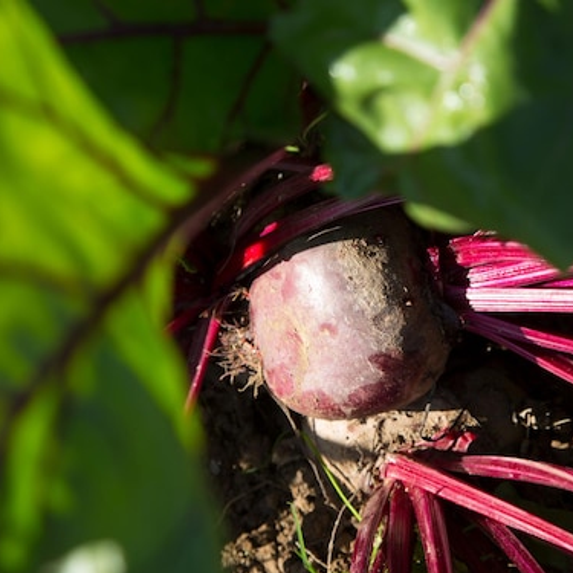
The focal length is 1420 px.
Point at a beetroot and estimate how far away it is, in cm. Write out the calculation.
Location: (350, 320)
Endpoints: (312, 414), (393, 210)
Size in pixels = √((393 - 312)² + (414 - 210)²) = 219 px
Real size ≈ 8.4 cm
Depth = focal length · real size / size in pixels = 1420 · 8.4 / 219 = 54.5 cm
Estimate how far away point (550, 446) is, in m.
0.592
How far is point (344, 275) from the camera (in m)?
0.537
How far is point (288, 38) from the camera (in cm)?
39.3
